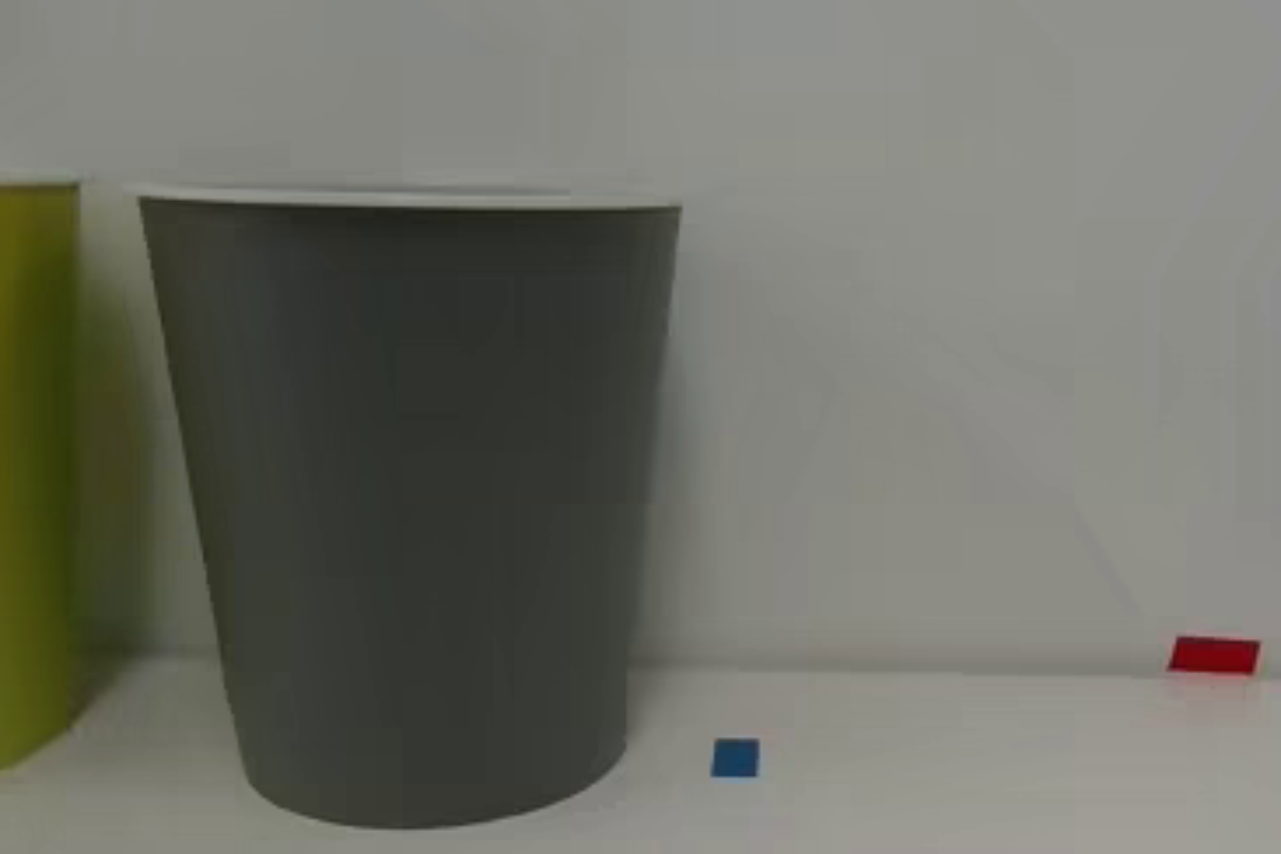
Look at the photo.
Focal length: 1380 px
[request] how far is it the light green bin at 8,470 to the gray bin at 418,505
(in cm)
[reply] 17.5 centimeters.
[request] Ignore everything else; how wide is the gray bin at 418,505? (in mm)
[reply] 166 millimeters.
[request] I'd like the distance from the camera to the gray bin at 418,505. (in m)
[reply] 0.471 meters.
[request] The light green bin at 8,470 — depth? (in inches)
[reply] 20.3 inches.
